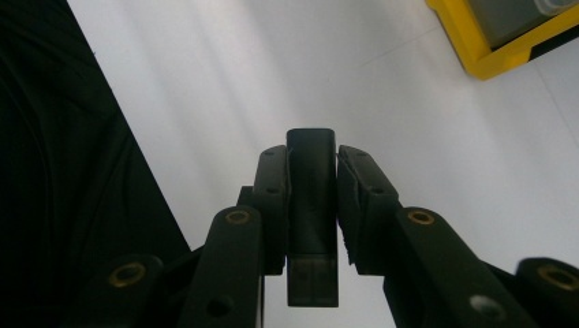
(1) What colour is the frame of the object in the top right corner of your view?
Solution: It is yellow.
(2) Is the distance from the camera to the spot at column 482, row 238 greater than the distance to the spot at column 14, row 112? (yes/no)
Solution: no
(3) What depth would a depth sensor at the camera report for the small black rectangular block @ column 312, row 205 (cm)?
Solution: 9.5 cm
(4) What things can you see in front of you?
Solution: A black rectangular block, gripper fingers, black fabric, a yellow-edged container and a white surface.
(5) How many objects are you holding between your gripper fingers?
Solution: Just one.
